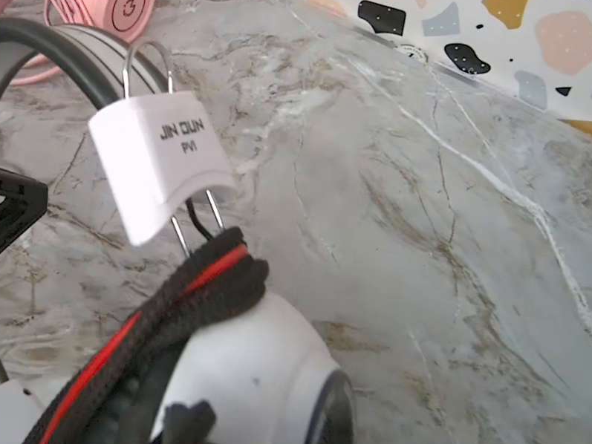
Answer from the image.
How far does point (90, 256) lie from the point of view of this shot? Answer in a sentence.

The camera is separated from point (90, 256) by 0.388 meters.

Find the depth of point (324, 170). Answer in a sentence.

In this image, the depth of point (324, 170) is roughly 0.484 meters.

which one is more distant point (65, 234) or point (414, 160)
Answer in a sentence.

Of point (65, 234) and point (414, 160), the one sitting further away is point (414, 160).

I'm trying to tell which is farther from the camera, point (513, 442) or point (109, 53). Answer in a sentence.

Of point (513, 442) and point (109, 53), the one sitting further away is point (513, 442).

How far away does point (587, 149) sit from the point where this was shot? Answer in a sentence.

Measured from the camera, point (587, 149) is 0.566 meters away.

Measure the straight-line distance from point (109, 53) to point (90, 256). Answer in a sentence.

A straight line from point (109, 53) to point (90, 256) would be 0.282 meters long.

